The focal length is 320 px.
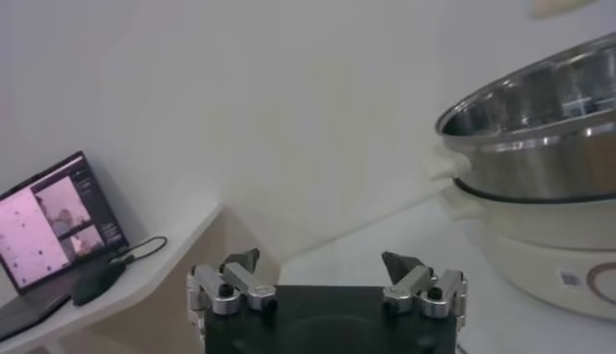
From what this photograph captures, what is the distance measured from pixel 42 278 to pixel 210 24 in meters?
0.753

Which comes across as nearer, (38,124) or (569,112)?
(569,112)

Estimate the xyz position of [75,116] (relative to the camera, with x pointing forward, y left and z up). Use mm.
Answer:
(731, 546, 143)

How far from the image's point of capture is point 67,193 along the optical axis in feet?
2.451

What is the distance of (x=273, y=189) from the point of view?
0.742m

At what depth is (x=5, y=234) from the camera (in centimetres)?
78.8

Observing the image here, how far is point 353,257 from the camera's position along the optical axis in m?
0.659

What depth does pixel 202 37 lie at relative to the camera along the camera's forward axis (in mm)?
662

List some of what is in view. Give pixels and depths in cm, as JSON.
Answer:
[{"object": "steamer", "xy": [539, 206], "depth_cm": 29.4}, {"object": "label", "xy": [570, 280], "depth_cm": 32.0}]

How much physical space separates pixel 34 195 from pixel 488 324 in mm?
973

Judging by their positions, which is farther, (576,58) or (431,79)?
(431,79)

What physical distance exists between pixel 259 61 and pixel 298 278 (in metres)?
0.472

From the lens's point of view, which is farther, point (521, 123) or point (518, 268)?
point (521, 123)

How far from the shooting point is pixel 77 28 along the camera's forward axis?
67.7 centimetres

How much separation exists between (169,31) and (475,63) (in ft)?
2.094

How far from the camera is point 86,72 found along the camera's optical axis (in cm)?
70.1

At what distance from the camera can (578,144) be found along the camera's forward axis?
0.828 ft

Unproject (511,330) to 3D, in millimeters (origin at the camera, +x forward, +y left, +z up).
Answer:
(361, -233, -175)
